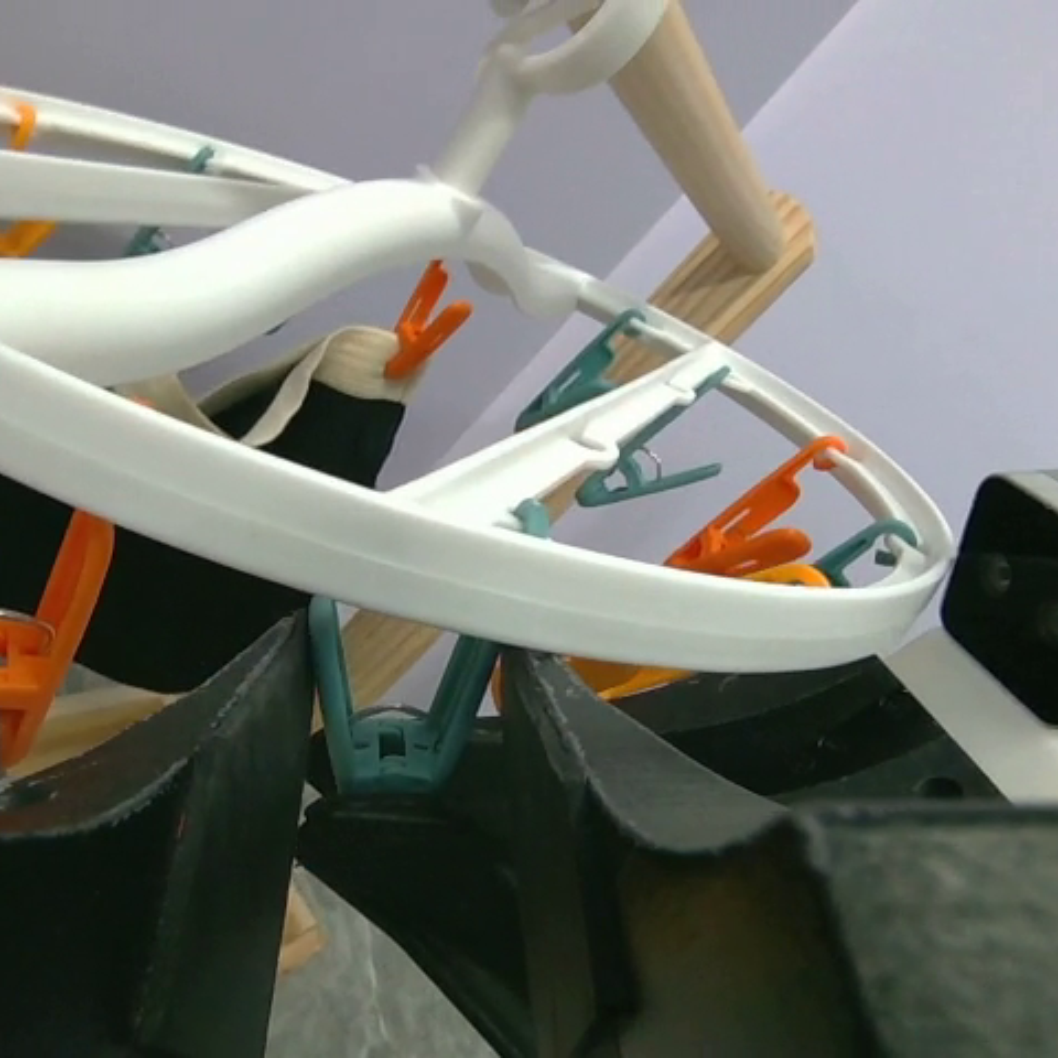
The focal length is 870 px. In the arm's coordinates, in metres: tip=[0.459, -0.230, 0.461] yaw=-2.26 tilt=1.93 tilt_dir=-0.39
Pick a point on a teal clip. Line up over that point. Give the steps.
Teal clip: at (386, 750)
Going straight down, the gripper lands at: (405, 637)
Offset right in the picture ≈ 0.011 m (measured in the arm's xy plane; from this camera angle, the point appears left of the landing spot)
Offset up in the picture ≈ -0.004 m
Picture right, in the arm's axes = (cos(yaw), sin(yaw)) = (cos(-2.26), sin(-2.26)) = (-0.636, -0.772)
Picture up, in the arm's axes = (-sin(yaw), cos(yaw)) = (0.772, -0.636)
Move = offset right · picture right + offset up · picture up = 0.011 · (-0.636, -0.772) + (-0.004) · (0.772, -0.636) = (-0.010, -0.006) m
Target = tip + move = (0.459, -0.230) + (-0.010, -0.006) = (0.449, -0.236) m
Distance to move = √((-0.010)² + (-0.006)²) = 0.012 m
Lined up to begin with (within 0.02 m)? 0.012 < 0.02, so yes
